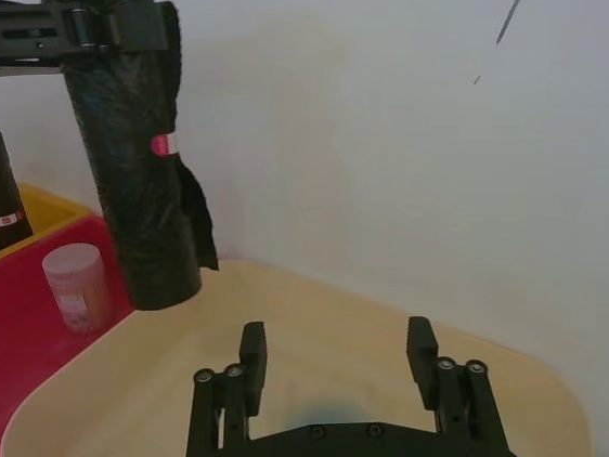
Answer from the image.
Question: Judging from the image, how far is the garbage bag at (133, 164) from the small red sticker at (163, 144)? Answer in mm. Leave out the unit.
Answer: 17

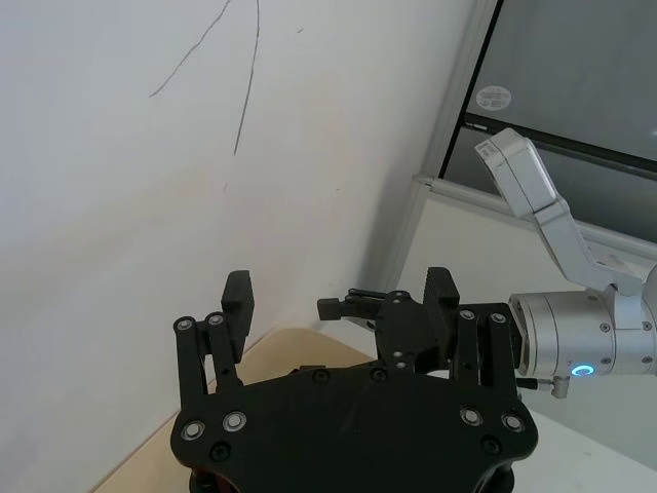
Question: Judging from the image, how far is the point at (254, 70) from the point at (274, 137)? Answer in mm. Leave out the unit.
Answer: 69

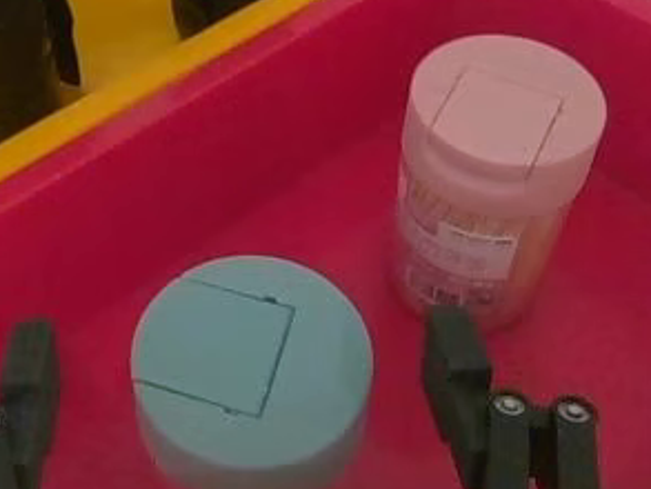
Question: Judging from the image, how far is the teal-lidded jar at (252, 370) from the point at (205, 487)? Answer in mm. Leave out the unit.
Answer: 24

